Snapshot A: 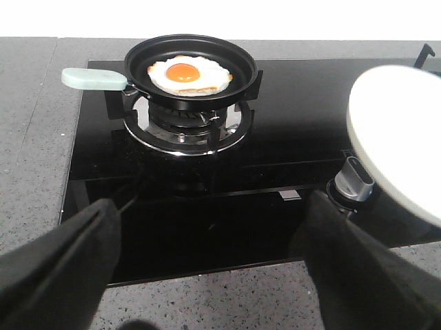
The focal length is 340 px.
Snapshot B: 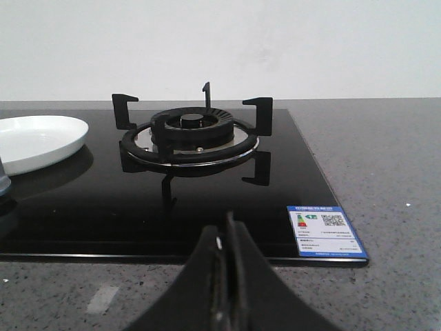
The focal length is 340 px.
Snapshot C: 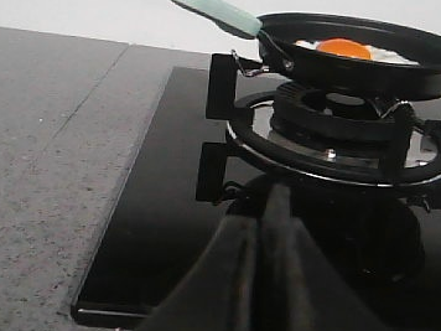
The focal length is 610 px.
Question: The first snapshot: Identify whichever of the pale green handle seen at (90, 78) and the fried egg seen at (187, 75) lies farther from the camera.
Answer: the fried egg

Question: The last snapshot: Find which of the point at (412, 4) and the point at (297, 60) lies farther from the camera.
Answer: the point at (412, 4)

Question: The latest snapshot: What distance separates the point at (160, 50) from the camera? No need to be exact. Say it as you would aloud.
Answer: seventy-one centimetres

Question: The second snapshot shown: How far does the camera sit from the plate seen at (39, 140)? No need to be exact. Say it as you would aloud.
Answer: forty-seven centimetres

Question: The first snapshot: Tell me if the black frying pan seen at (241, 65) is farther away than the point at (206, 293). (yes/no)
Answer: yes

